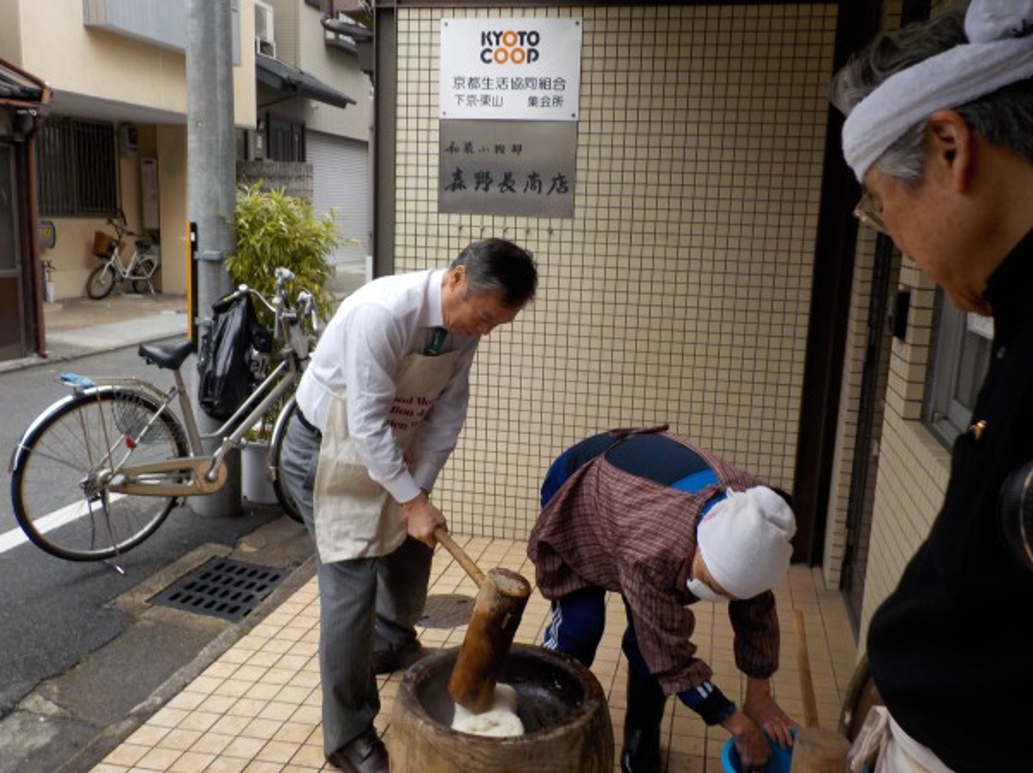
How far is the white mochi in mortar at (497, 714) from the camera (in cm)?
251.2
